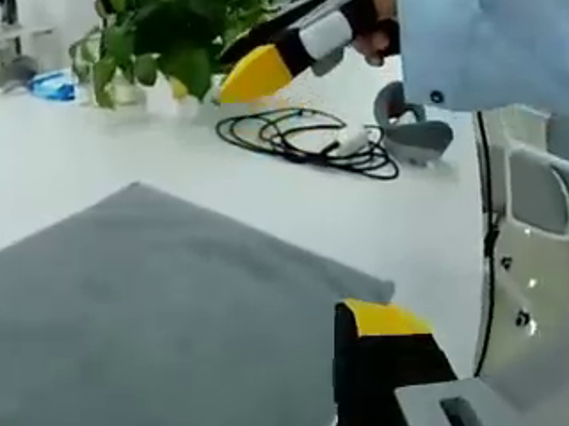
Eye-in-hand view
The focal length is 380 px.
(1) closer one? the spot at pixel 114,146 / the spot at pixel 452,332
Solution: The spot at pixel 452,332
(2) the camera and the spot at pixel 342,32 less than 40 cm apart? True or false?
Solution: True
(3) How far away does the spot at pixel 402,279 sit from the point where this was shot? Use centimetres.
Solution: 37.2 cm
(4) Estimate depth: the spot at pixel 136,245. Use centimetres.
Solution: 36.3 cm
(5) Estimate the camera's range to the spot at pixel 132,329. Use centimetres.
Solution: 27.6 cm
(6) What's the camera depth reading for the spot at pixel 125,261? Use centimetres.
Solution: 34.1 cm
